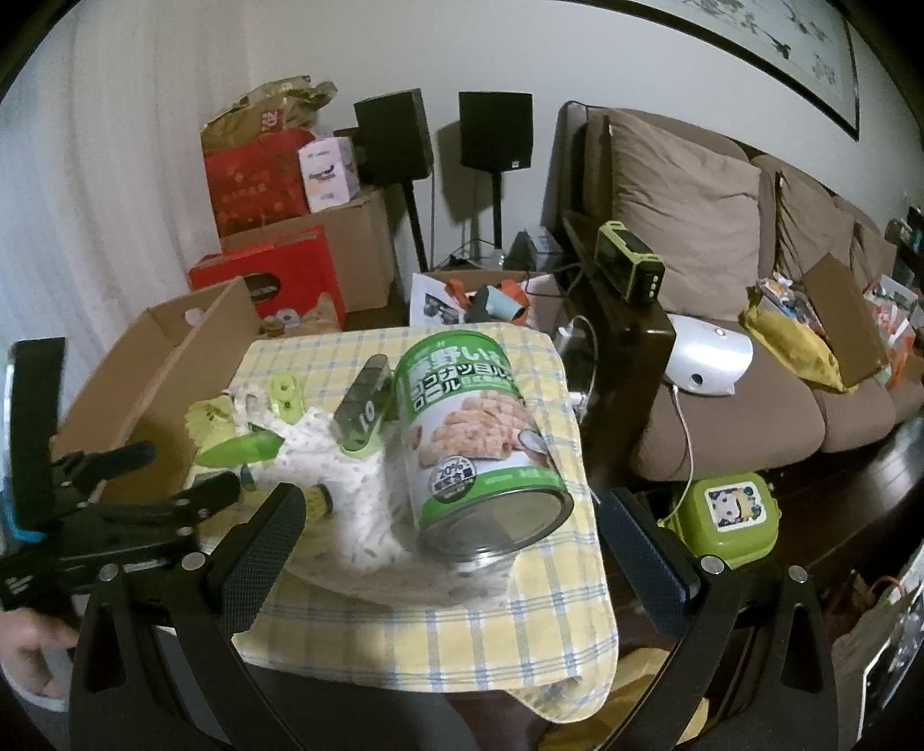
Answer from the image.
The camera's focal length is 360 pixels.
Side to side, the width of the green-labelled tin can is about 8.5 cm.
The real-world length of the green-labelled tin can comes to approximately 17.1 cm.
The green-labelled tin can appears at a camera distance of 17.4 cm.
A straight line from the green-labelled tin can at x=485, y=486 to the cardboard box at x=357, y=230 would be 67.7 cm long.
